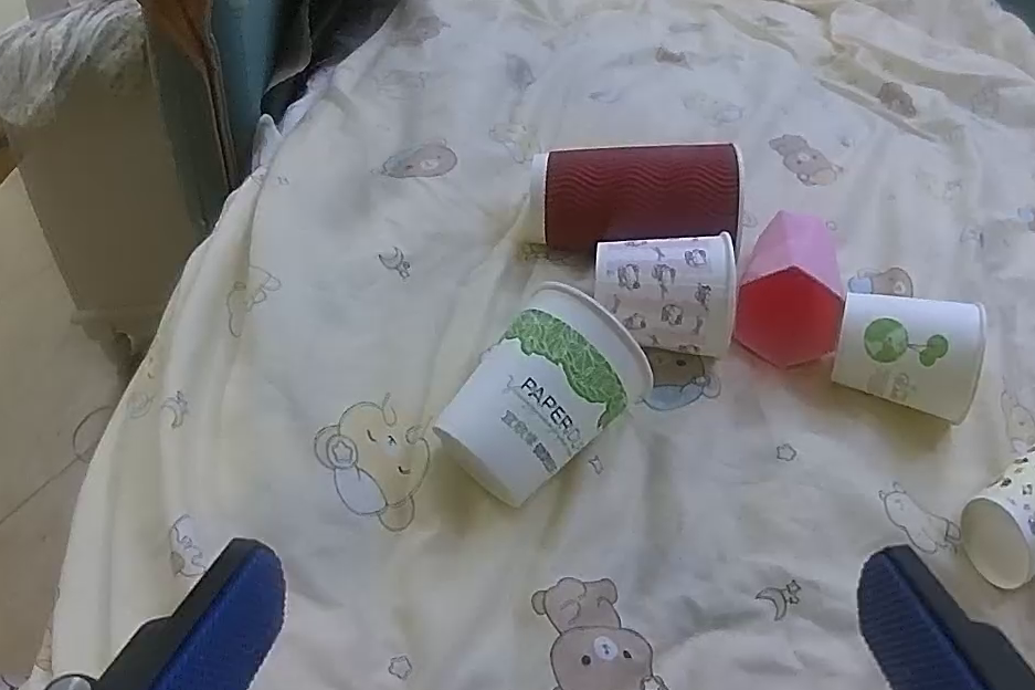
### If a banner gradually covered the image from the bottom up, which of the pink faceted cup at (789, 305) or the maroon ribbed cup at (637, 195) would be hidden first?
the pink faceted cup

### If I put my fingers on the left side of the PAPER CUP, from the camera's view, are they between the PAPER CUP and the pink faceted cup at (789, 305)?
no

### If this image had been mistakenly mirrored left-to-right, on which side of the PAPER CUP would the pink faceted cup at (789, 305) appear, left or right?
left

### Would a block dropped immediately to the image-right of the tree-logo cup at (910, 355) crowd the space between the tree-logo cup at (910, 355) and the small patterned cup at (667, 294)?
no

